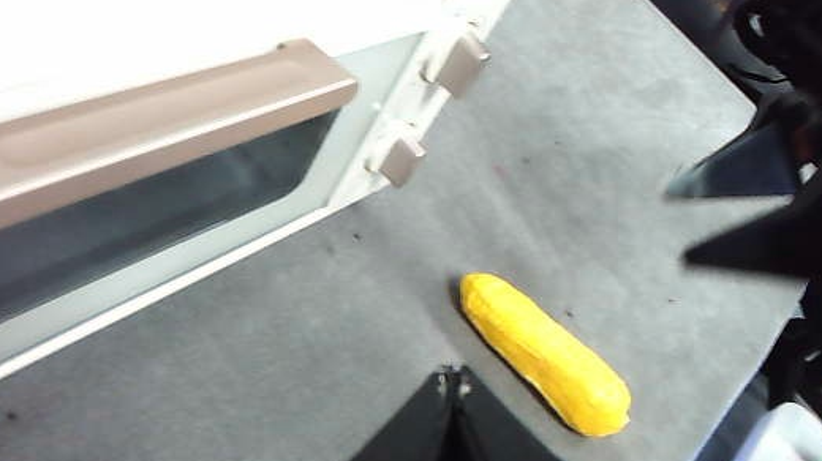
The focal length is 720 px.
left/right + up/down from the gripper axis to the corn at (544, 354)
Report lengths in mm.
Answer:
right by 55, down by 146
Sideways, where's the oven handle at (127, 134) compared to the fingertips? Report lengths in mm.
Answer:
left by 88
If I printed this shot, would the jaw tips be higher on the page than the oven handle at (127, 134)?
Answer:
no
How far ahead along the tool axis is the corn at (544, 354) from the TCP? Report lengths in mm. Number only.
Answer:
284
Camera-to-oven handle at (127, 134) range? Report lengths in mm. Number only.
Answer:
192
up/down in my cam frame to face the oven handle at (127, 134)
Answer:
up
